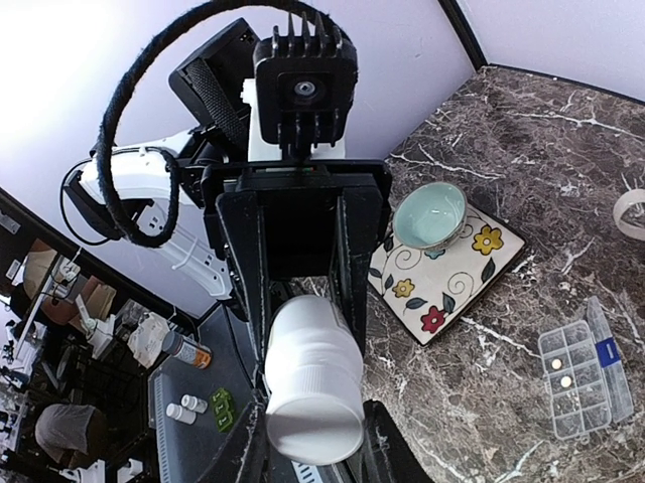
Depth-wise, the spot at pixel (575, 201) or the spot at pixel (585, 89): which comes first? -> spot at pixel (575, 201)
Need the closer of the spot at pixel (40, 357) and the spot at pixel (197, 161) to the camera. -> spot at pixel (197, 161)
Estimate depth: the spot at pixel (554, 71). I need it in mm. Number only. -> 550
From the spot at pixel (197, 161), how far is the spot at pixel (320, 461), in mm? Number only. -> 254
Looking at this photo, what's the depth of the spot at pixel (320, 461), in mm? Number only. -> 86
What's the z-distance of the spot at pixel (216, 401) from the camera, in mm? Number only. -> 603
